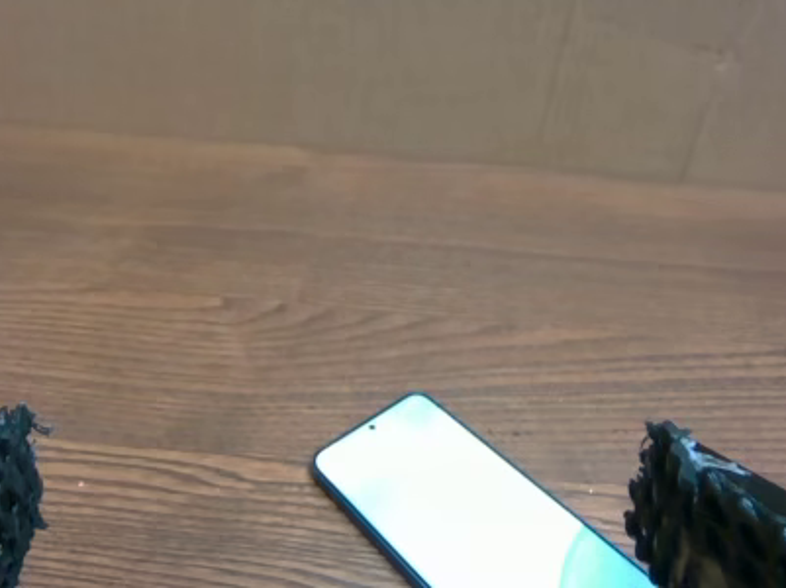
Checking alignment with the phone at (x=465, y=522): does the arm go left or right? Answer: Right
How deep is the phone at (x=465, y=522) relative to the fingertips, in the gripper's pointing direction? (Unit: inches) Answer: 4.8in
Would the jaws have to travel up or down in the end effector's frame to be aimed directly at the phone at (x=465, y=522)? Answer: Down
